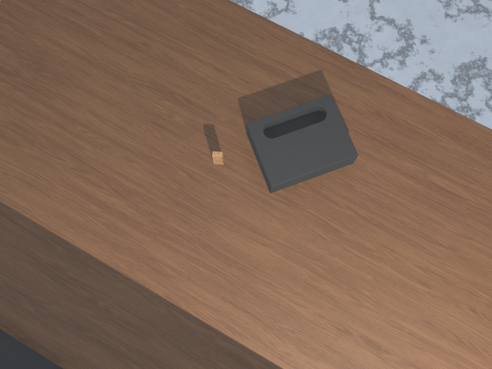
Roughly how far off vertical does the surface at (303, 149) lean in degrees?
90°
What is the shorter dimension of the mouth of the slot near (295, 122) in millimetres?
36 mm
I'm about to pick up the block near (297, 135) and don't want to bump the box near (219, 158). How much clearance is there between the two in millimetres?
67 mm
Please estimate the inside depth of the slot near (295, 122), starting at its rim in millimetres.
45 mm
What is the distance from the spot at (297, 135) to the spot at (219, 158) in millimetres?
169 mm
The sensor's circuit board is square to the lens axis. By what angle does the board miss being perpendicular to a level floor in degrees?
75°
